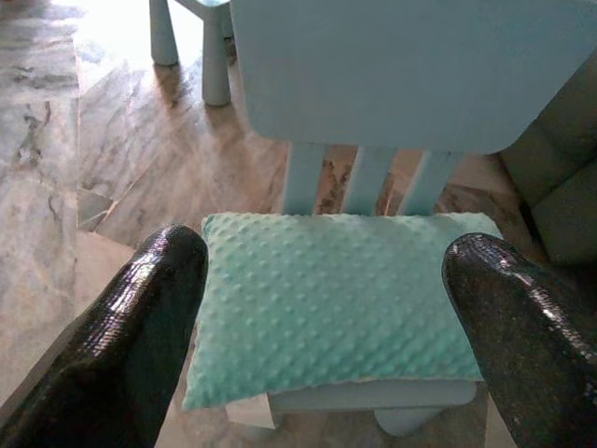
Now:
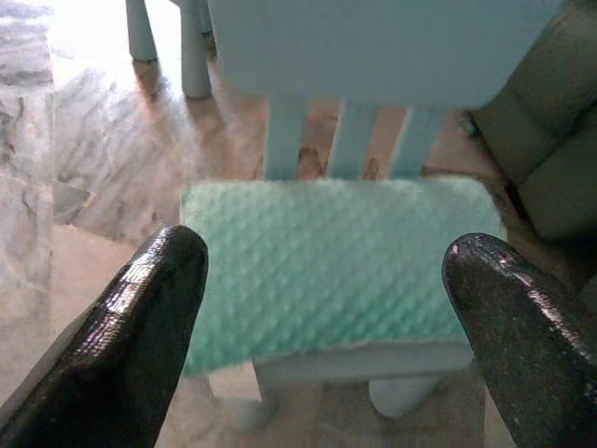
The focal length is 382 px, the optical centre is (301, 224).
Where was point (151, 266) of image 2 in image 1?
on the gripper
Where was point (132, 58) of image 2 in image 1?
[154, 62]
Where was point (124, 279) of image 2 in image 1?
on the gripper
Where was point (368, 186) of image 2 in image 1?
[383, 224]
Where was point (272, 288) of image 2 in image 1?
[289, 327]
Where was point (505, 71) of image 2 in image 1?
[522, 122]
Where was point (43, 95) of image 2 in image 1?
[68, 100]
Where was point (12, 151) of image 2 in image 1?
[39, 156]
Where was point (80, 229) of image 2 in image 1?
[103, 236]
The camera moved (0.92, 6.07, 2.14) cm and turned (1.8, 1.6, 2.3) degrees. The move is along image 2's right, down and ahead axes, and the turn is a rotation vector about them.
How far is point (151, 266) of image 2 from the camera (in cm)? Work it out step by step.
Match in image 1: it moves with the camera, so can't triangulate
Estimated depth ≈ 7.6 cm
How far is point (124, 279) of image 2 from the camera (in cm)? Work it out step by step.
Match in image 1: it moves with the camera, so can't triangulate
Estimated depth ≈ 7.2 cm
